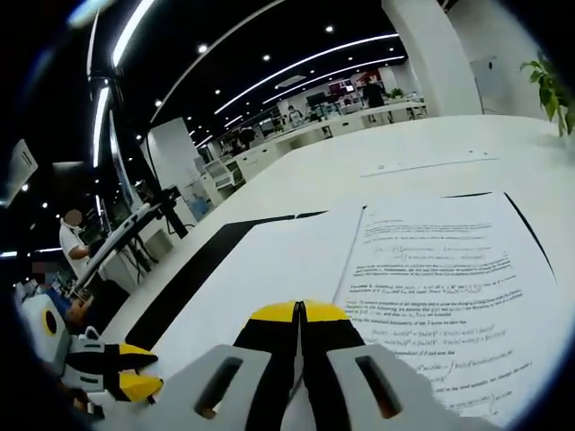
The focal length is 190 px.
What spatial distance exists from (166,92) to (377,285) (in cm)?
423.1

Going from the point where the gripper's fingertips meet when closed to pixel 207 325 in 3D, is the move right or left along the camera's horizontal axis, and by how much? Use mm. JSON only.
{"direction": "left", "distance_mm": 90}

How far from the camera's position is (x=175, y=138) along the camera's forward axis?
3.65 metres

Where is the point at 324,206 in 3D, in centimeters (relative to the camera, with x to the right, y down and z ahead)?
(4.4, -2.1, 27.9)

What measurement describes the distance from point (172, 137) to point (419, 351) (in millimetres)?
5082

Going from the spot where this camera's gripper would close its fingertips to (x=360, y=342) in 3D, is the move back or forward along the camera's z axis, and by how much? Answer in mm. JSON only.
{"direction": "back", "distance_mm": 63}

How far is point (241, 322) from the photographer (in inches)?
5.65

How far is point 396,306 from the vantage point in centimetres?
10.0

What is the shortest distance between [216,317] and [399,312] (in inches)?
6.37

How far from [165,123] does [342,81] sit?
14.809 feet

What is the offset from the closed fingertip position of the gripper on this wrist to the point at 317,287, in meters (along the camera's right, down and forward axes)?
(0.014, -0.008, 0.020)

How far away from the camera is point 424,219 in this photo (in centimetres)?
15.1

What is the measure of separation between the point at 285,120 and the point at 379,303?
5.96 meters

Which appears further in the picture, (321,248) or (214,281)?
(214,281)

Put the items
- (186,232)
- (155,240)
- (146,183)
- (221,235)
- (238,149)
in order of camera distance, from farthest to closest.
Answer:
1. (238,149)
2. (155,240)
3. (186,232)
4. (146,183)
5. (221,235)

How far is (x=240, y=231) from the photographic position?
0.33 meters

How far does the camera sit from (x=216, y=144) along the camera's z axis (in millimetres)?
5113

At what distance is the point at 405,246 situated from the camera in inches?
5.42

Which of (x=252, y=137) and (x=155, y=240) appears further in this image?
(x=252, y=137)

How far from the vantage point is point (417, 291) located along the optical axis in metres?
0.10

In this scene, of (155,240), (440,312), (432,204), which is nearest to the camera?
(440,312)

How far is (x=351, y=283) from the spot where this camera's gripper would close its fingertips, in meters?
0.04

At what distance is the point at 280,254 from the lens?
0.689ft

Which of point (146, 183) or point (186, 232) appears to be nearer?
point (146, 183)

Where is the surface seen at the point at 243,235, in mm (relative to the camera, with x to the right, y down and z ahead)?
(-84, 25, 303)

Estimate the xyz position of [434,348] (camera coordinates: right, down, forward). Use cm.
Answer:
(7.5, 7.0, 6.3)

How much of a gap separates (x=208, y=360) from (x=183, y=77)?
381.8 cm
